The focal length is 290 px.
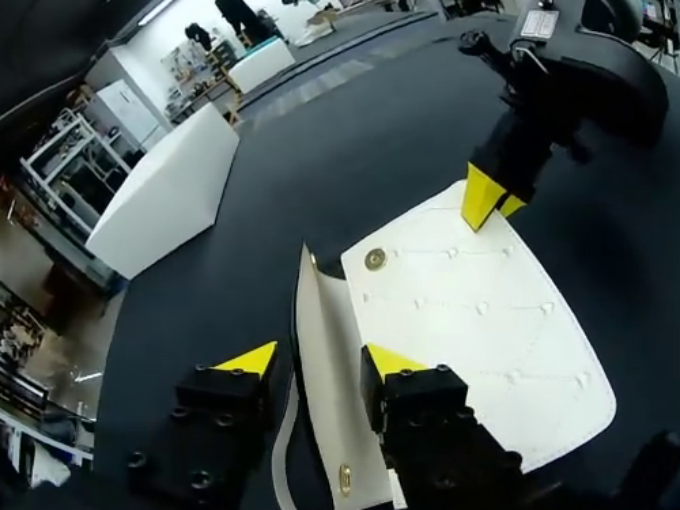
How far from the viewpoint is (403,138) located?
0.386 meters

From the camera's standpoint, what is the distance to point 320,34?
1610 mm

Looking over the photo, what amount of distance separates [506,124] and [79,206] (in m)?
3.632

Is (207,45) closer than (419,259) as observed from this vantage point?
No

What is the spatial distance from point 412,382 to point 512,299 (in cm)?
10.1

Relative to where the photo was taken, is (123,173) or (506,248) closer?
(506,248)

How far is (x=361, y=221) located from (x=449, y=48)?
580 mm

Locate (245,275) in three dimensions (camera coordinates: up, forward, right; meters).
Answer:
(-0.027, 0.359, -0.122)

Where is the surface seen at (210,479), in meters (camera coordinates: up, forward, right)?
(-0.053, 0.047, -0.029)

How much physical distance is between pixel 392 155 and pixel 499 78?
0.273 m

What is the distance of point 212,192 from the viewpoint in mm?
517

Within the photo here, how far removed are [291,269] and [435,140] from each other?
253 mm

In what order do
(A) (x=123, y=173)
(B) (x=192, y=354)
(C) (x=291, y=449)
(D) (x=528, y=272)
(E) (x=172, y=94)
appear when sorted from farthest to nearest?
1. (E) (x=172, y=94)
2. (A) (x=123, y=173)
3. (B) (x=192, y=354)
4. (C) (x=291, y=449)
5. (D) (x=528, y=272)

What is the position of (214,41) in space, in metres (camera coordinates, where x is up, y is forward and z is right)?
(3.849, 3.759, -2.200)

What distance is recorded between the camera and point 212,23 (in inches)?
138.84

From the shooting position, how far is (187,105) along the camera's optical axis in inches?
169.18

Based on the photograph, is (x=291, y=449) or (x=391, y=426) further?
(x=291, y=449)

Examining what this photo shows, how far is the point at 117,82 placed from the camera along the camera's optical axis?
3215 millimetres

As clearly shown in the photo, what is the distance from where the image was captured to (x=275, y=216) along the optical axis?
1.336 feet

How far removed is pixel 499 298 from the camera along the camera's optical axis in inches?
5.95

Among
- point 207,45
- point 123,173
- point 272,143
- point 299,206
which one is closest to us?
point 299,206

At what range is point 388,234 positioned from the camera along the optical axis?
8.82 inches

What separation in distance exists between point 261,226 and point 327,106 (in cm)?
36.5
